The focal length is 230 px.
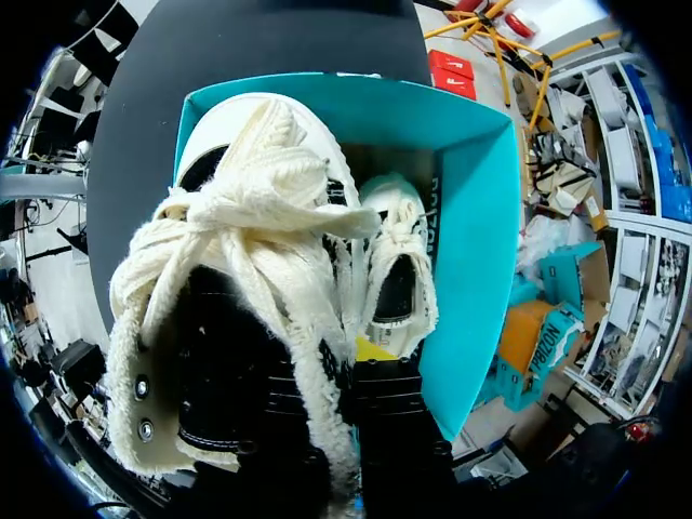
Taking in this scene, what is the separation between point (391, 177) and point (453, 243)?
0.111 meters

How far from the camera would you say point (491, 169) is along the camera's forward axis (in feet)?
0.625

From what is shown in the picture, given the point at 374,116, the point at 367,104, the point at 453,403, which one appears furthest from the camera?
the point at 453,403

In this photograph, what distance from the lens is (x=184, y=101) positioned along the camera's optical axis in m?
0.232

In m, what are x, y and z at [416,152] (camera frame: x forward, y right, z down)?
(0.285, 0.099, -0.143)

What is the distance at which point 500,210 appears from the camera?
187 millimetres

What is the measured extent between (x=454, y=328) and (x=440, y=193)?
17.9cm

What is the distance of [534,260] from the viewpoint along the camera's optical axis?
102.0 cm

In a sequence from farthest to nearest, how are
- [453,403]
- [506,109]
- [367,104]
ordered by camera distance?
[506,109]
[453,403]
[367,104]

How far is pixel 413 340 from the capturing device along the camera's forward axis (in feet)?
0.863

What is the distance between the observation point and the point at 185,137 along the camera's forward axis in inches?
4.77

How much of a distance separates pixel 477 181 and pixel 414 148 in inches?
4.18

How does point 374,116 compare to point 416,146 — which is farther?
point 416,146

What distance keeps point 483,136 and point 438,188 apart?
0.104 metres

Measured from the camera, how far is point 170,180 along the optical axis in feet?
0.839

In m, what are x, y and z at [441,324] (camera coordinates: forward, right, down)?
(0.281, 0.130, 0.094)

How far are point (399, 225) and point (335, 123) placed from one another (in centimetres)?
12.7

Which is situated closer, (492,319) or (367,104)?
(367,104)

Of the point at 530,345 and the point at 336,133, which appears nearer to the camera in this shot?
the point at 336,133

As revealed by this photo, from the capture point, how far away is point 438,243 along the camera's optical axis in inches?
11.42

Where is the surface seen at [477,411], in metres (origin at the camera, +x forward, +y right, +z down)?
(1.229, 1.009, 1.192)

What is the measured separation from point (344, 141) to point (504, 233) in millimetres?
214

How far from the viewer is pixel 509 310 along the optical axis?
101.4 cm
